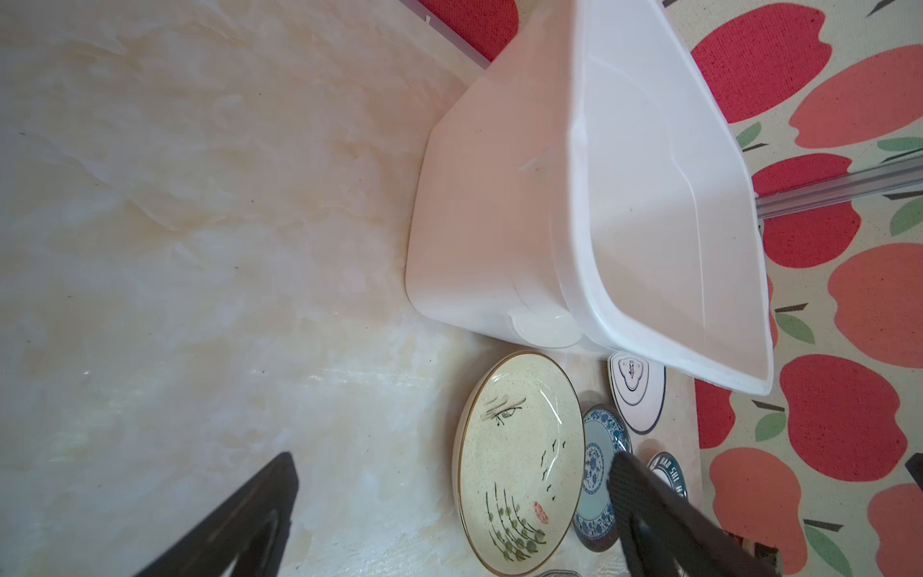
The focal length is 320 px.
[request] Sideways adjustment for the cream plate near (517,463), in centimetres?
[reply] 6.2cm right or so.
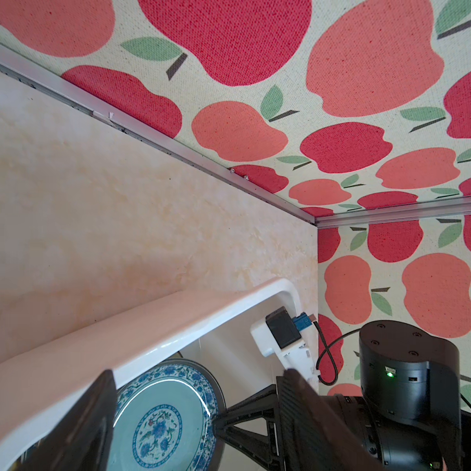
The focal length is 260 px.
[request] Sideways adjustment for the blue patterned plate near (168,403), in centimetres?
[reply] 3.4cm left or so.
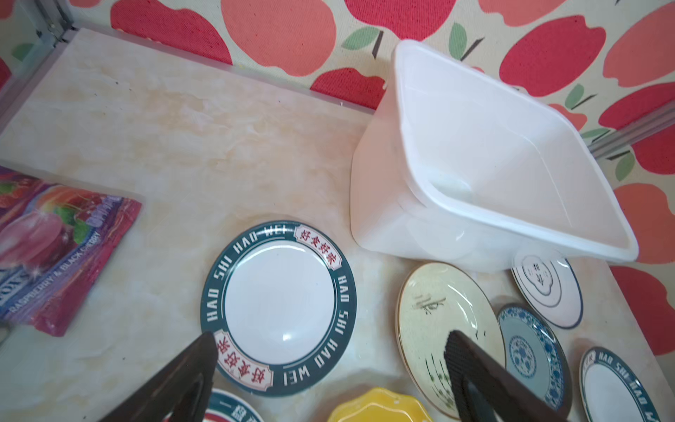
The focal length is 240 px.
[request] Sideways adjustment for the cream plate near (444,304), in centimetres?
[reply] 16.8cm right or so.
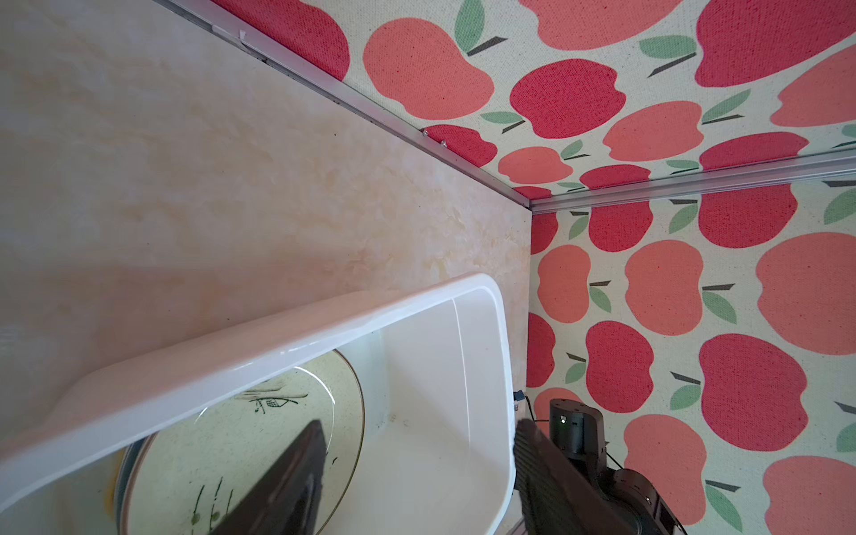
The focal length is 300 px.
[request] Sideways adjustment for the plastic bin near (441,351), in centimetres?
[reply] 2.3cm right or so.
